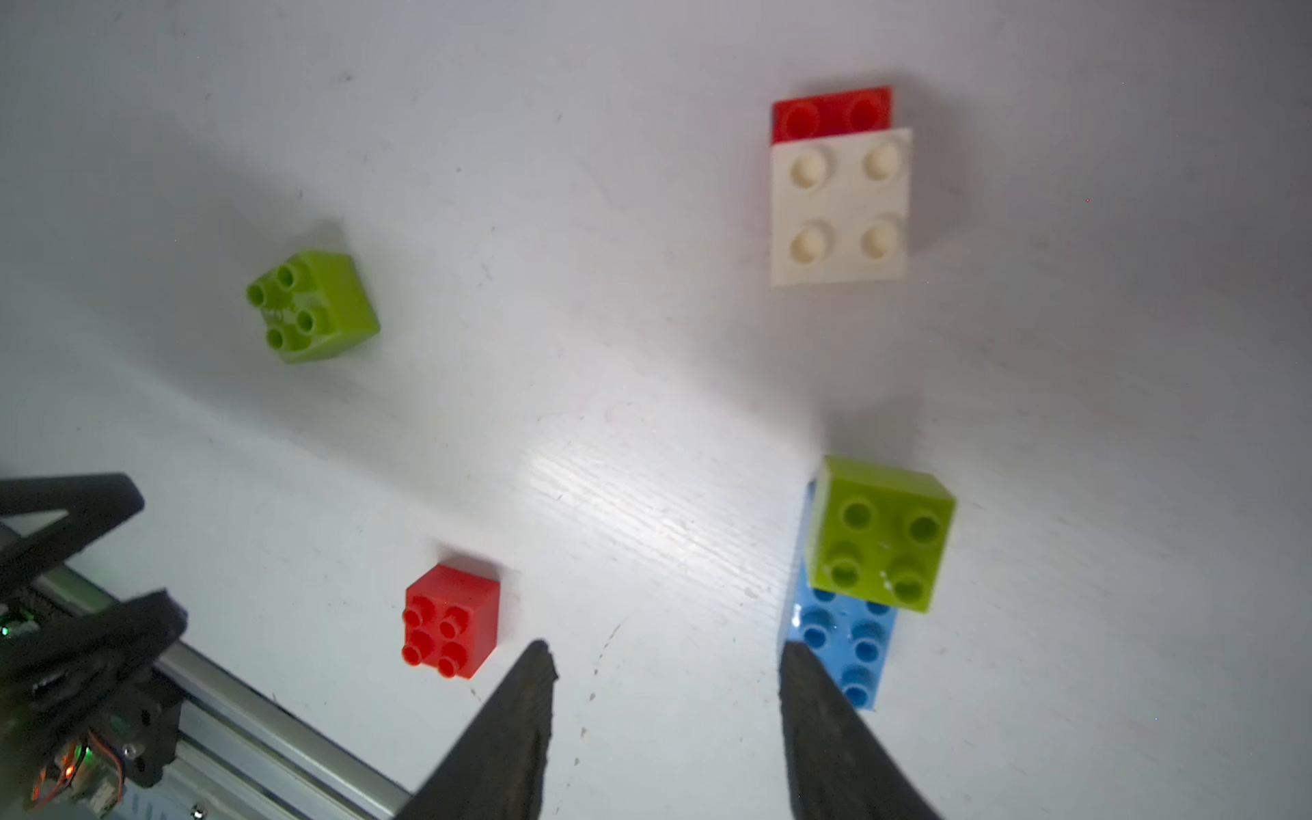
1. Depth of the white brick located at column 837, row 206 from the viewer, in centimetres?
10.9 cm
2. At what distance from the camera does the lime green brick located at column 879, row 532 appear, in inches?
4.8 in
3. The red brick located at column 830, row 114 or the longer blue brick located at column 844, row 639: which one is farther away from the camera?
the longer blue brick
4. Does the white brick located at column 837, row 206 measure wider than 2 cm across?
yes
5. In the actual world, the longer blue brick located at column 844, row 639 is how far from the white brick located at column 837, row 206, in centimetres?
12.3 cm
